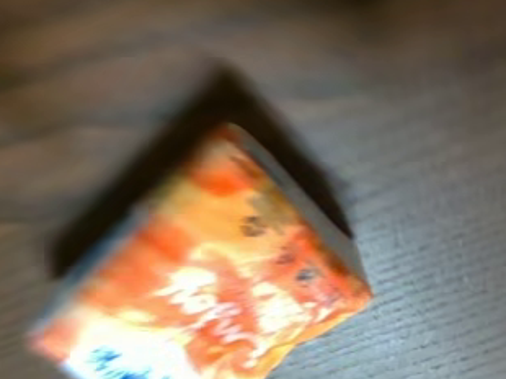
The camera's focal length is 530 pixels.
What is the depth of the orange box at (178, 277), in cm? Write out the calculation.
Real span ≈ 5.0 cm
Opposite edges: (125, 224), (270, 370)
Apparent span = sqrt((270 - 125)^2 + (370 - 224)^2) = 206 px
Distance = focal length * real span / apparent span = 530 * 5.0 / 206 = 12.9 cm
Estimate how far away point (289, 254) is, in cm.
11.8
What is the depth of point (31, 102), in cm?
13.2
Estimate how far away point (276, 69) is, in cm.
12.9
